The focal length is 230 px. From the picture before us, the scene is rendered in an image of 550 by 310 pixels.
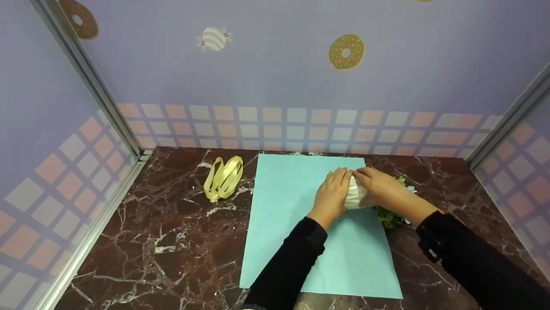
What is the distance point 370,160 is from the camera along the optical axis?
787 mm

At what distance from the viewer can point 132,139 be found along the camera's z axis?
80.3 centimetres

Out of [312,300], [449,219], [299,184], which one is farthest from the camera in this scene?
[299,184]

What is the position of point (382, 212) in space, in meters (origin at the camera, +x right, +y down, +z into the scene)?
(0.276, 0.138, 0.591)

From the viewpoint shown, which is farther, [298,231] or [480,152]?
[480,152]

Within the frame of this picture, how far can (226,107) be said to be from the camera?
716mm

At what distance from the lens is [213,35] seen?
1.836 ft

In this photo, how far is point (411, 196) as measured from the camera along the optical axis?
463 mm

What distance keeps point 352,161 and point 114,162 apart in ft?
2.648

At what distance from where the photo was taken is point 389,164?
77.3cm

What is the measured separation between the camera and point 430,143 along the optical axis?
2.500ft

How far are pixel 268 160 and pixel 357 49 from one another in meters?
0.422

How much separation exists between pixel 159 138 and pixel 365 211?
738mm

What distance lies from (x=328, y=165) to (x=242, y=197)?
12.16 inches

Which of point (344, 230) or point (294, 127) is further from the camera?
point (294, 127)

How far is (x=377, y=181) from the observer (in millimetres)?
510

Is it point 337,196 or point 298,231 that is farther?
point 337,196

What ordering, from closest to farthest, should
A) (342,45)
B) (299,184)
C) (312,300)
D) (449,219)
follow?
(449,219), (312,300), (342,45), (299,184)

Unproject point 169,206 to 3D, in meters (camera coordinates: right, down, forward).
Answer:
(-0.315, 0.136, 0.659)

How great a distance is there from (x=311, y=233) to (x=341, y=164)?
379 mm

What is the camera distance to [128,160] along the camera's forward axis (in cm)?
82.2

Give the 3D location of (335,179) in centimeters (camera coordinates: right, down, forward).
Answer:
(14.6, 5.0, 56.9)

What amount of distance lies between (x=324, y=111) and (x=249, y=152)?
0.988 feet
